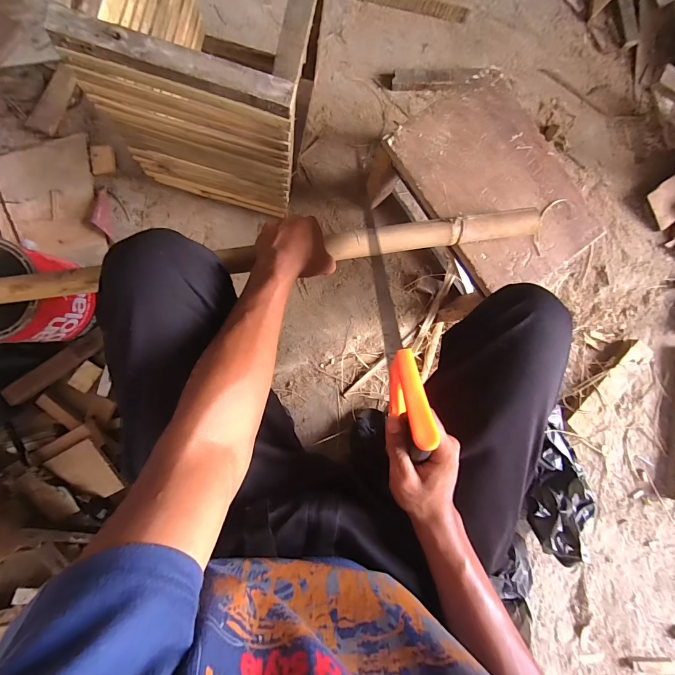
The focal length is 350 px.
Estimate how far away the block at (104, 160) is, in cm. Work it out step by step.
Opposite edges: (102, 145), (102, 175)
Actual span ~ 5.9 cm
Apparent span = 175 - 145 = 30 px
Distance from the camera = focal length * actual span / apparent span = 350 * 5.9 / 30 = 68.8 cm
